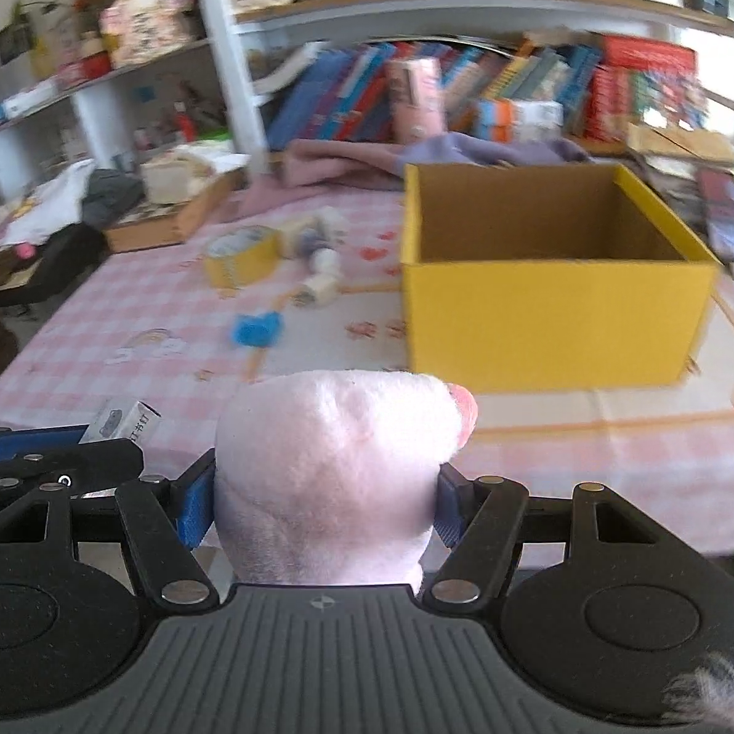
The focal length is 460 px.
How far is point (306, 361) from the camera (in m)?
0.416
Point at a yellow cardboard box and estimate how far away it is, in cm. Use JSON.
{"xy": [566, 276], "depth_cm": 26.3}
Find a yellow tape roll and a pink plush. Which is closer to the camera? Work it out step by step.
Yellow tape roll: pixel (241, 257), depth ~ 52.2 cm
Pink plush: pixel (326, 460), depth ~ 9.5 cm
Comparison: 9.5 < 52.2
Closer to the camera: pink plush
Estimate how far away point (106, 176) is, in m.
0.831
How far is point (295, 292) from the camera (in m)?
0.512
